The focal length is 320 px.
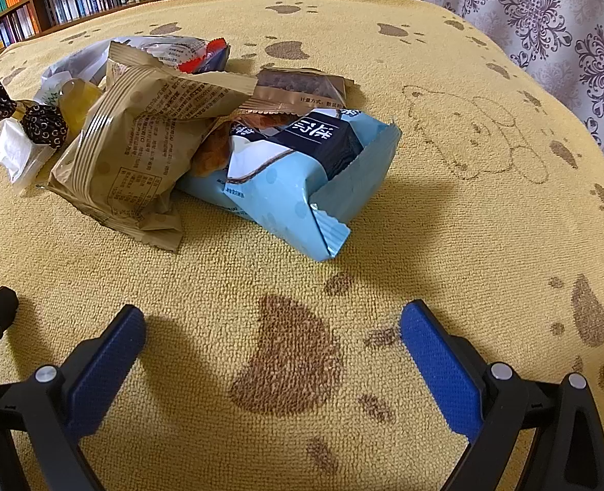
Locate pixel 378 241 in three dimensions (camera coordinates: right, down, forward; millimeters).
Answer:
(32, -1, 132)

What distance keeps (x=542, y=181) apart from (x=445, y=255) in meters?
0.110

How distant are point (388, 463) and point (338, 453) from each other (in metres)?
0.018

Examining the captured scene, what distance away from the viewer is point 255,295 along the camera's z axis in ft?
0.383

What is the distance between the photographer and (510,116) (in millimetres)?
198

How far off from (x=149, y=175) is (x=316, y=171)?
69mm

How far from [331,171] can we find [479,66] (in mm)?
277

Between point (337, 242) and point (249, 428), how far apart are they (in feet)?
0.218

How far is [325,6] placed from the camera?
312 millimetres

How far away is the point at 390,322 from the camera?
113 mm

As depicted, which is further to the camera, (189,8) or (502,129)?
(189,8)

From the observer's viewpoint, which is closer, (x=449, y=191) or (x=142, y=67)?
(x=142, y=67)

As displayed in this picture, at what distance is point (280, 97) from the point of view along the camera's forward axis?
15.2 cm

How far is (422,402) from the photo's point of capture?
9.7 cm

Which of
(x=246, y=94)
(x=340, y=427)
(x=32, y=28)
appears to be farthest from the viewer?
(x=32, y=28)

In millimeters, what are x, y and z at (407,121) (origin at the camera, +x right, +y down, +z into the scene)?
(67, -75, 179)

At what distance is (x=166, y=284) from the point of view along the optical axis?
11.7 cm

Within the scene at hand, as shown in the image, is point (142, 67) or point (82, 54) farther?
point (82, 54)

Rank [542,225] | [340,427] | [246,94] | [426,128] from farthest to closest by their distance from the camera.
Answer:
1. [426,128]
2. [542,225]
3. [246,94]
4. [340,427]

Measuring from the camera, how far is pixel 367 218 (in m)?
0.138

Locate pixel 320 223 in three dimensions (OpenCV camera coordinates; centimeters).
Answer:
(0.5, -0.6, 8.7)

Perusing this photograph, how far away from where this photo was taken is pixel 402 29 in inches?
11.09

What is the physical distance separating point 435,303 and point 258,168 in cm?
8.5
